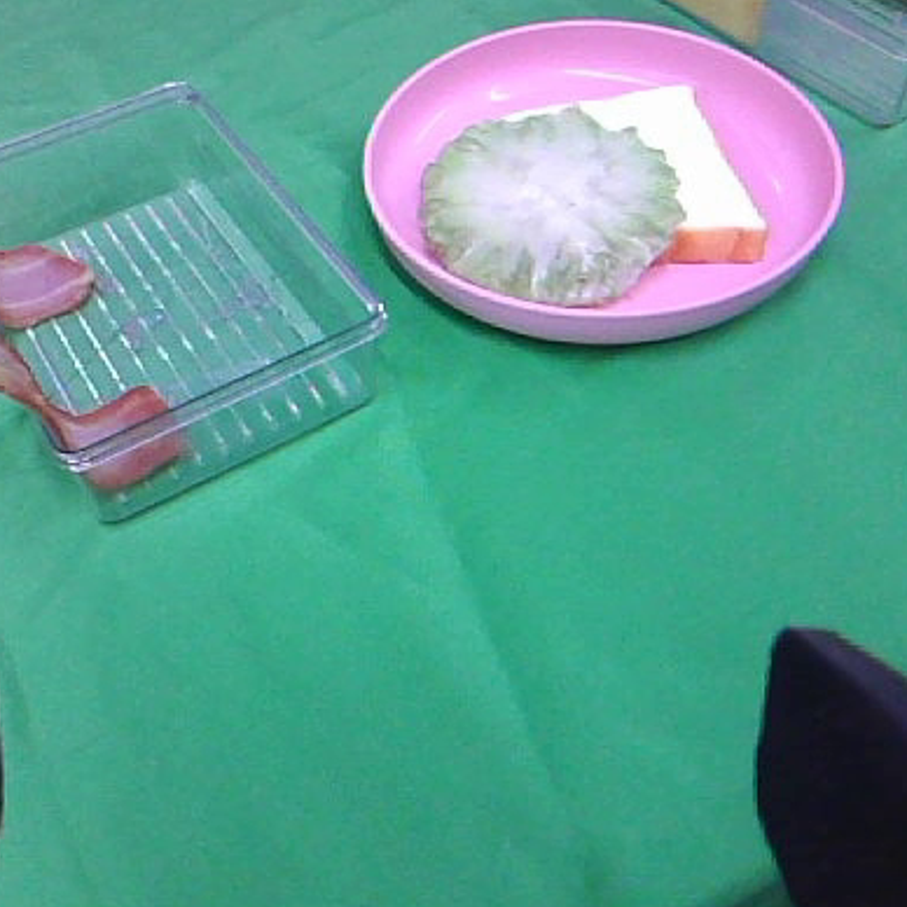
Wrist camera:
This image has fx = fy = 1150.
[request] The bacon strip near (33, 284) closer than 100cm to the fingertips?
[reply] yes
